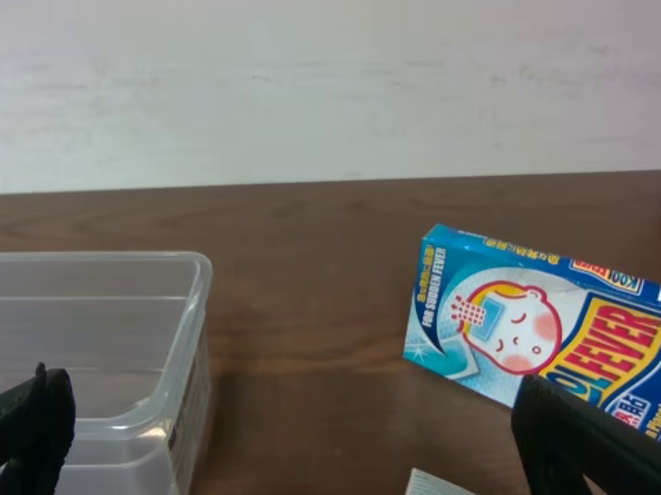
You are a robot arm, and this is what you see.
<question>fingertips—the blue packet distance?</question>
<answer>About 8.5 inches</answer>
